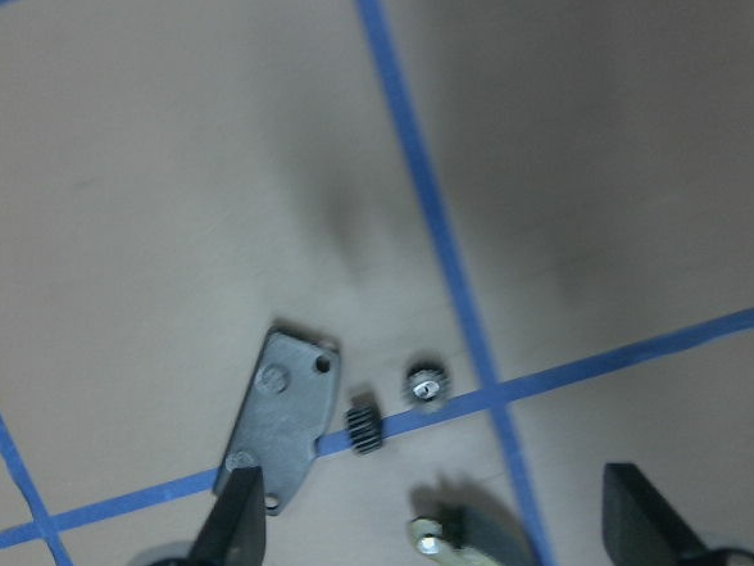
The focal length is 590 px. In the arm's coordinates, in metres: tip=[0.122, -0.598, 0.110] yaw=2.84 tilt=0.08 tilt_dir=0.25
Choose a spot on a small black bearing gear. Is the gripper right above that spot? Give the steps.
Small black bearing gear: pixel (362, 419)
Where the gripper would land: (429, 352)
Offset right in the image ≈ -0.031 m
Offset up in the image ≈ -0.031 m
Image right, in the arm's axes = (cos(yaw), sin(yaw)) = (cos(2.84), sin(2.84)) = (-0.955, 0.297)
Image up, in the arm's axes = (-sin(yaw), cos(yaw)) = (-0.297, -0.955)
Move = offset right × image right + offset up × image up = -0.031 × (-0.955, 0.297) + (-0.031) × (-0.297, -0.955) = (0.039, 0.020) m
Target = tip + move = (0.122, -0.598) + (0.039, 0.020) = (0.161, -0.578) m
Length of the move = √(0.039² + 0.020²) = 0.044 m
Lined up (within 0.02 m)? 0.044 ≥ 0.02, so no
